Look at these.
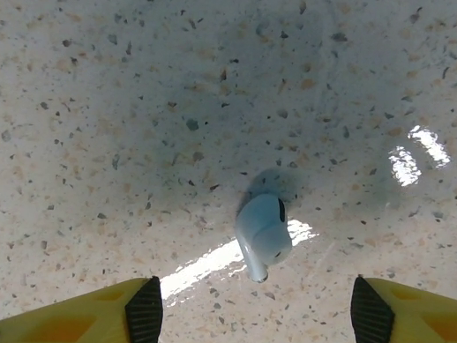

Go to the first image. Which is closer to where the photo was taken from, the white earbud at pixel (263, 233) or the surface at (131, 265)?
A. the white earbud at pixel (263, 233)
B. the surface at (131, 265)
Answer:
A
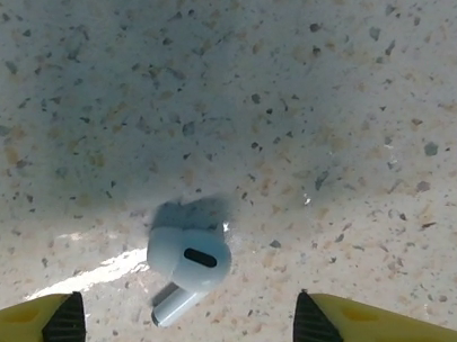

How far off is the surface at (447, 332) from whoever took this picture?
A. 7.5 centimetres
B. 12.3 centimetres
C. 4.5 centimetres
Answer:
A
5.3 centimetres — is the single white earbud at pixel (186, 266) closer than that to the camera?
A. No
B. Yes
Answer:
A
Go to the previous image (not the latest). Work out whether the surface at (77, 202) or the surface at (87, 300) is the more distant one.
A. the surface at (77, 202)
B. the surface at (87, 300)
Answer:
A
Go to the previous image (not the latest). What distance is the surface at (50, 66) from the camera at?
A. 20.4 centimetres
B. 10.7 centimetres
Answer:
B
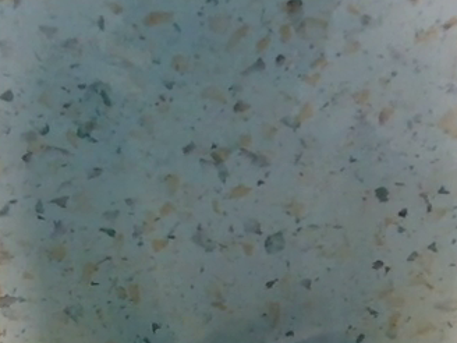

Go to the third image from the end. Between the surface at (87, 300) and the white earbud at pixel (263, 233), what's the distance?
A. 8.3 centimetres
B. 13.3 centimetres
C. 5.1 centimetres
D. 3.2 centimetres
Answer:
C
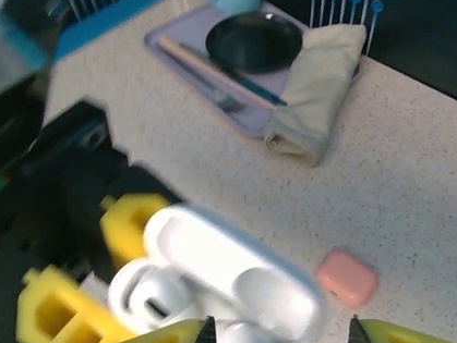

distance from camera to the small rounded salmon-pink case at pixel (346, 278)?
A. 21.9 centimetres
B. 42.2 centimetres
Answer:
B
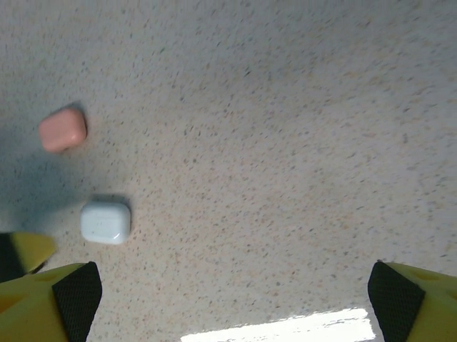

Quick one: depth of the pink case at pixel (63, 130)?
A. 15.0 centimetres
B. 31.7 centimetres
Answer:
B
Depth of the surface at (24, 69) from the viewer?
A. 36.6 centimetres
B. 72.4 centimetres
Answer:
A
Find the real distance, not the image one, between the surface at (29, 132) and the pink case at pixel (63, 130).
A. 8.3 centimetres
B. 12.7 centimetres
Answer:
A
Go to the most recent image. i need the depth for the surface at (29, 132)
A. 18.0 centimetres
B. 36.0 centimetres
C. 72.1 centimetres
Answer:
B
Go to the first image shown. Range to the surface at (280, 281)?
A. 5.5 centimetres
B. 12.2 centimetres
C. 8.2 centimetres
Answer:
B
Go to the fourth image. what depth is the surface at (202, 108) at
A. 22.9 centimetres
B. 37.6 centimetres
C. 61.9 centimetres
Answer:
C
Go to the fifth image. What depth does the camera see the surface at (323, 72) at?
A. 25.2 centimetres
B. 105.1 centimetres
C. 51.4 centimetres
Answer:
A
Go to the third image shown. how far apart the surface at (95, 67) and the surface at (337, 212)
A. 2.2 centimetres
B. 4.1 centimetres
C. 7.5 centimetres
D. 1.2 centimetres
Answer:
B
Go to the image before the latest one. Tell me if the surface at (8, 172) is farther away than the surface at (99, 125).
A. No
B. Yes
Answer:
A
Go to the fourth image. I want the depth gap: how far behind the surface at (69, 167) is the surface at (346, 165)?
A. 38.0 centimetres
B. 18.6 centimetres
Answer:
A
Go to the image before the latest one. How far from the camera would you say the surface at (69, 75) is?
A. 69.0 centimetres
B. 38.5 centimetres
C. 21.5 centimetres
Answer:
A
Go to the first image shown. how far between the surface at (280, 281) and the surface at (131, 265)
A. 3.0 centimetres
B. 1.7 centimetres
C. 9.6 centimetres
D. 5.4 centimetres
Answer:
D
